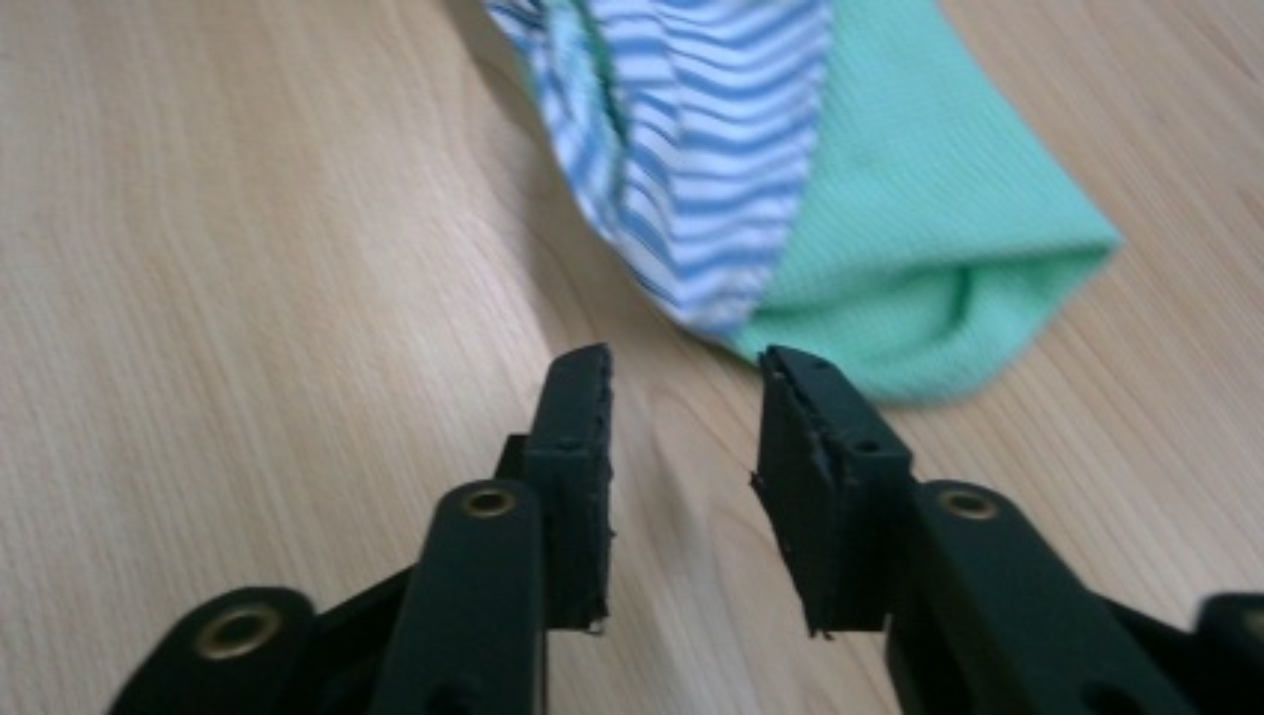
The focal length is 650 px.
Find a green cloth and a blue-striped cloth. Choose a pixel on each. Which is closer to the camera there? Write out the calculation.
Green cloth: at (949, 236), depth ~ 15.5 cm
Blue-striped cloth: at (672, 81), depth ~ 13.4 cm
Comparison: 13.4 < 15.5
Answer: blue-striped cloth
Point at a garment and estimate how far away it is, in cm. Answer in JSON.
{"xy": [898, 248], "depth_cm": 15.2}
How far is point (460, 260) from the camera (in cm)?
14.4
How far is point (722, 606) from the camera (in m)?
0.129
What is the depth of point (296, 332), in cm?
13.0
